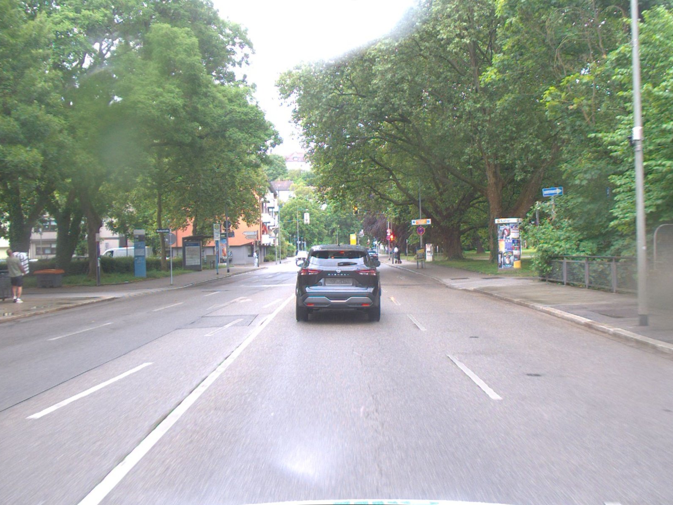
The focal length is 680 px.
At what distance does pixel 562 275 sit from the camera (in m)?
24.2

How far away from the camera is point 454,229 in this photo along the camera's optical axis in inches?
2456

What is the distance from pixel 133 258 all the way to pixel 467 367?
1613 inches

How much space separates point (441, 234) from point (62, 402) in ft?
188

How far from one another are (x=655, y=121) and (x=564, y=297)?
5.04m

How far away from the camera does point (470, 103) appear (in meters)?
34.5

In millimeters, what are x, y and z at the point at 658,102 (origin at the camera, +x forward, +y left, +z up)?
(16297, -7817, 3477)

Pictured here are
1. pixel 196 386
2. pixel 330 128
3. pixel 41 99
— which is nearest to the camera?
pixel 196 386

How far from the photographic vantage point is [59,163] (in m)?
26.2

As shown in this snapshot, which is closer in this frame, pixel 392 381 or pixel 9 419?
pixel 9 419

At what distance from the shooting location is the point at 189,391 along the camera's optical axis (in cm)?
734

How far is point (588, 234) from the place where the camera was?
82.2ft

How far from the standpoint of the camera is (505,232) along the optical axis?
3654 cm

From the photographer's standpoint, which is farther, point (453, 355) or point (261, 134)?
point (261, 134)

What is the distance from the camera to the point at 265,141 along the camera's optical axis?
3356cm

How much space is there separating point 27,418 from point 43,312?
13.6 meters

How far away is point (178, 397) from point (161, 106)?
23447 millimetres

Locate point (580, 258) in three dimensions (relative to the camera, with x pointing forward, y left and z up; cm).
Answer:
(2365, -855, -19)

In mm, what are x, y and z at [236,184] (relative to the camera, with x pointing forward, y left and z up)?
(50731, 7474, 4806)

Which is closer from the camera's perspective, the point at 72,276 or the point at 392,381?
the point at 392,381

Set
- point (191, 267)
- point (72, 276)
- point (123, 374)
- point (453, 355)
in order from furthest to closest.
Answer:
point (191, 267), point (72, 276), point (453, 355), point (123, 374)

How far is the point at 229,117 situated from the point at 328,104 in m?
9.20

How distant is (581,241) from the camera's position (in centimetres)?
2448
